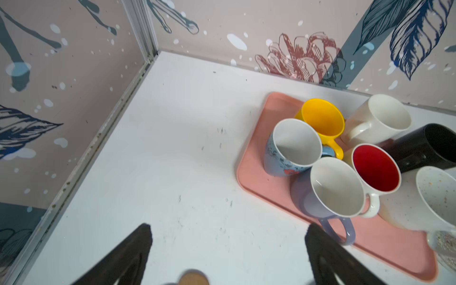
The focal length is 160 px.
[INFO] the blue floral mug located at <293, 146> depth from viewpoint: 302mm
